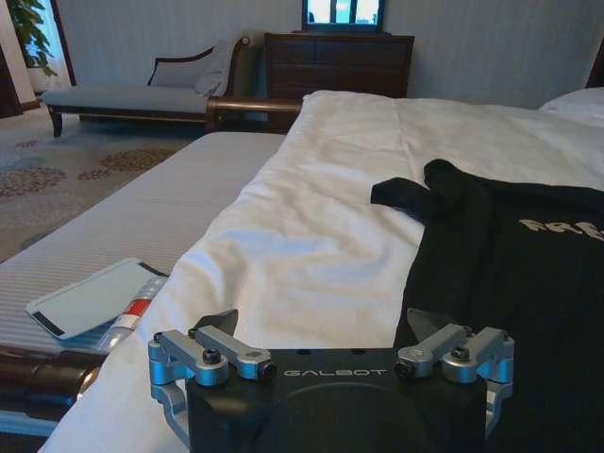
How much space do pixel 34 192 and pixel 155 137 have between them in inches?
52.34

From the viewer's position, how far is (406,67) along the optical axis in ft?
9.459

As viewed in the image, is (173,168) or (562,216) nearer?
(562,216)

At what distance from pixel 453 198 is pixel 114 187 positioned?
2.256 meters

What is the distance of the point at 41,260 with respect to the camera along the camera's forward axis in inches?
28.58

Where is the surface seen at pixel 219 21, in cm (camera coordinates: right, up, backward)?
(-76.7, 190.3, -336.0)

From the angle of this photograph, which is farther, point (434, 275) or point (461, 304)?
point (434, 275)

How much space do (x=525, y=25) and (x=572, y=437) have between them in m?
3.737

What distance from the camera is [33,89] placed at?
4.412 m

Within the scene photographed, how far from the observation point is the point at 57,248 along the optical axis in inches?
30.22

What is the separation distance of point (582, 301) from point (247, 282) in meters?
0.346

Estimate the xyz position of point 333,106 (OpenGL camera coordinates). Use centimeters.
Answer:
(10.9, 45.8, -136.5)

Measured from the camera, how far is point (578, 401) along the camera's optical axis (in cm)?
27.8

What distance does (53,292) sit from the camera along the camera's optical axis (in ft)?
2.067

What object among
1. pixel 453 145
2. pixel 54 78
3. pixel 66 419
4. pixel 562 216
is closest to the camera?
pixel 66 419

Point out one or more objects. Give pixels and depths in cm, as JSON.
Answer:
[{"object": "grey bench", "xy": [123, 221], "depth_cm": 88.3}]

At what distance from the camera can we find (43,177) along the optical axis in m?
2.381

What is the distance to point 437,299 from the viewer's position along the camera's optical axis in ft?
1.217
